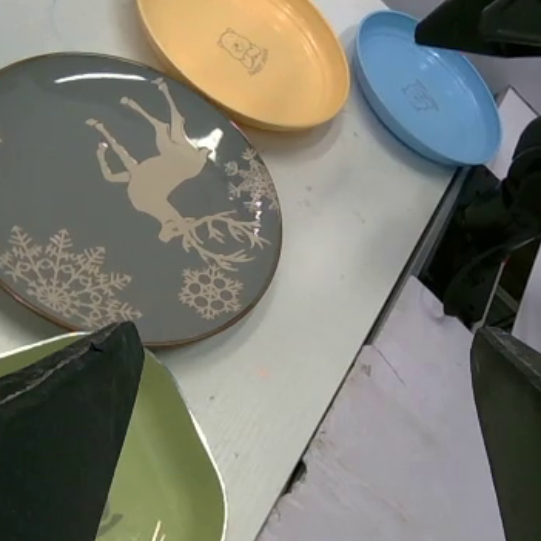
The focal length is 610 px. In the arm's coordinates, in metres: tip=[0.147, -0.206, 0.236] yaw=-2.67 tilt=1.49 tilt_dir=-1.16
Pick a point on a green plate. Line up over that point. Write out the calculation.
Green plate: pixel (162, 526)
Spot straight below the gripper: (74, 508)
Offset right in the picture: about 0.045 m
Offset up in the picture: about -0.005 m
Picture right, in the arm's axes = (cos(yaw), sin(yaw)) = (cos(-2.67), sin(-2.67)) = (-0.891, -0.454)
Picture up, in the arm's axes = (-sin(yaw), cos(yaw)) = (0.454, -0.891)
Move = offset right * picture right + offset up * picture up = 0.045 * (-0.891, -0.454) + (-0.005) * (0.454, -0.891) = (-0.042, -0.016) m
Target = tip + move = (0.147, -0.206) + (-0.042, -0.016) = (0.105, -0.222) m
Length of the move = sqrt((-0.042)^2 + (-0.016)^2) = 0.045 m
Lined up before the move (within 0.02 m)? 0.045 >= 0.02, so no
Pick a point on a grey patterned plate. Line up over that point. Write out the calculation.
Grey patterned plate: pixel (105, 194)
Spot straight below the gripper: (74, 508)
Offset right in the picture: about -0.026 m, after correcting for the viewing angle (in raw pixels, the point is right of the landing spot)
Offset up in the picture: about 0.188 m
Picture right, in the arm's axes = (cos(yaw), sin(yaw)) = (cos(-2.67), sin(-2.67)) = (-0.891, -0.454)
Picture up, in the arm's axes = (-sin(yaw), cos(yaw)) = (0.454, -0.891)
Move = offset right * picture right + offset up * picture up = -0.026 * (-0.891, -0.454) + 0.188 * (0.454, -0.891) = (0.109, -0.156) m
Target = tip + move = (0.147, -0.206) + (0.109, -0.156) = (0.256, -0.362) m
Length of the move = sqrt(0.109^2 + (-0.156)^2) = 0.190 m
Lined up before the move (within 0.02 m)? 0.190 >= 0.02, so no
